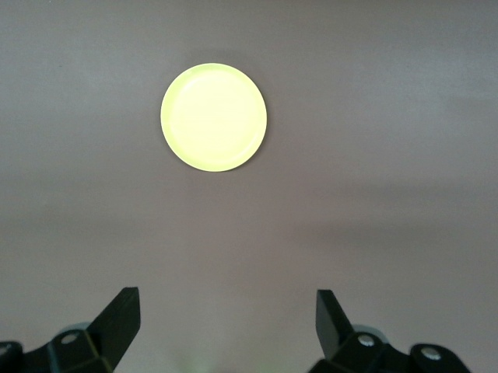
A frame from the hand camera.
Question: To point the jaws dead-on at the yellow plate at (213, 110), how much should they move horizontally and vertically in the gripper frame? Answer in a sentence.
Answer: Adjust 2.0 inches to the left and 6.0 inches up.

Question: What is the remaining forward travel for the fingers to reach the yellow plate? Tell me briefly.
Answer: Roughly 15.5 inches ahead of the tips.

